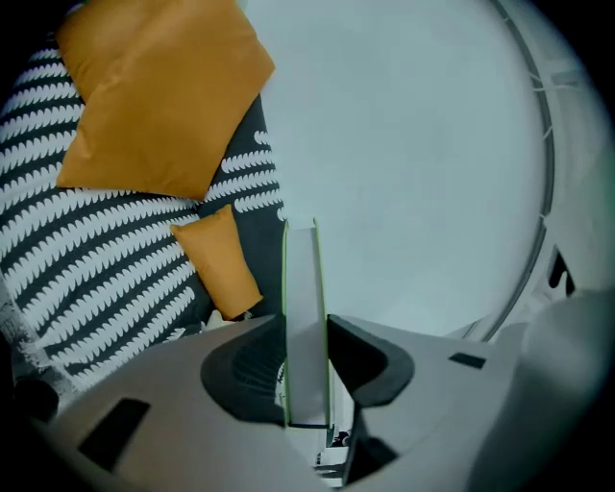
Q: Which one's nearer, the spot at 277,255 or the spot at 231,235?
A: spot at 231,235
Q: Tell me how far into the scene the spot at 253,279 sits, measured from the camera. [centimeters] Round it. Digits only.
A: 53
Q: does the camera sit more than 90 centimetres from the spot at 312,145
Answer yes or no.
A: no
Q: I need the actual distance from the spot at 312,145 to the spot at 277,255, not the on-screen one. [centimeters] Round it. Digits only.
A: 42
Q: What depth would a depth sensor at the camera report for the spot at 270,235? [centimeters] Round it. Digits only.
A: 52
